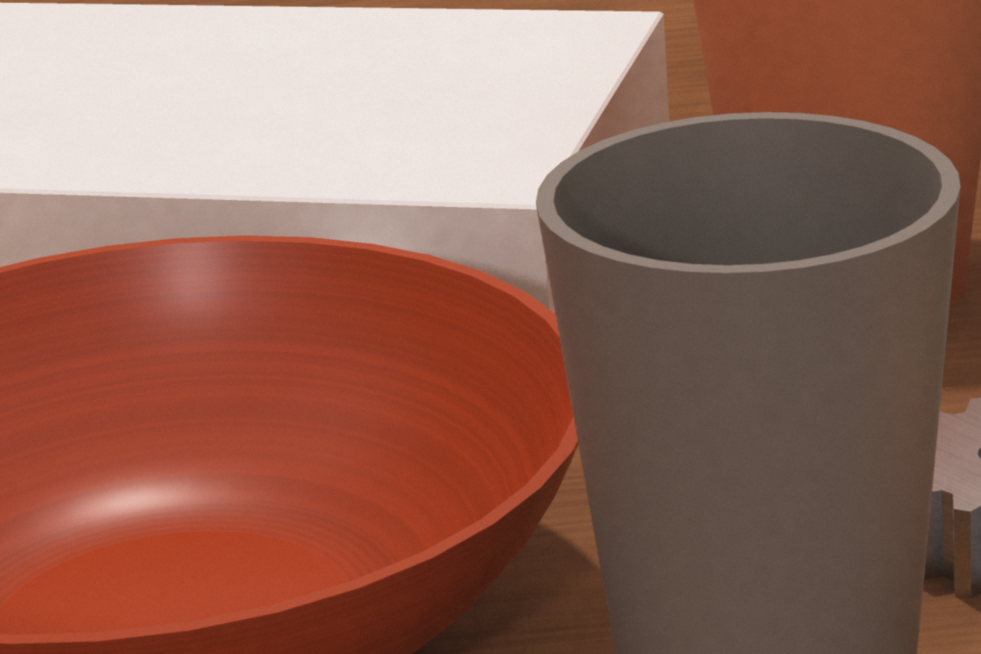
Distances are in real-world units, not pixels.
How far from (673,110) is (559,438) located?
0.948 ft

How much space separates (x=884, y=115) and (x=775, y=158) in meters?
0.155

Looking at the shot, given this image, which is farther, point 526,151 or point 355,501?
point 526,151

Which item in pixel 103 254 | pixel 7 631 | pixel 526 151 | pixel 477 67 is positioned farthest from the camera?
pixel 477 67

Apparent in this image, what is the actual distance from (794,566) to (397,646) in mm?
81

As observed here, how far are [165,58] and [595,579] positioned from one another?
9.75 inches

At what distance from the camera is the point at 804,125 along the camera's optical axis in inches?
21.23

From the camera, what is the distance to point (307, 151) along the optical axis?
2.424 ft

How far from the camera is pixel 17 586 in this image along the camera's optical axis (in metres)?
0.629

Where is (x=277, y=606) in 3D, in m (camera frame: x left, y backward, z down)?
(0.036, -0.520, 0.047)

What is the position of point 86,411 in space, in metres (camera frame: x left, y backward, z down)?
(0.087, -0.663, 0.018)

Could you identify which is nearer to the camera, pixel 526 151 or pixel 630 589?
pixel 630 589

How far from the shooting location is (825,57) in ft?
2.246

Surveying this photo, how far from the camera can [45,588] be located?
24.70 inches

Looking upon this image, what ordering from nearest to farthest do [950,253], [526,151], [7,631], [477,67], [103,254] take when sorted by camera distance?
[950,253] < [7,631] < [103,254] < [526,151] < [477,67]

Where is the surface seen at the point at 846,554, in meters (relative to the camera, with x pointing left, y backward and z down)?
(-0.059, -0.510, 0.038)

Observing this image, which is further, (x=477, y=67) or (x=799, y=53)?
(x=477, y=67)

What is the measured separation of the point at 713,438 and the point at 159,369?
0.202m

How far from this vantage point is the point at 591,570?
62.6 centimetres

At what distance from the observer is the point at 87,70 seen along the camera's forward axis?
0.805 metres

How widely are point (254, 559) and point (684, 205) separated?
139mm

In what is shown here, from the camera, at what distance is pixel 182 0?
0.989 meters

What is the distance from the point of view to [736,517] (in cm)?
50.3
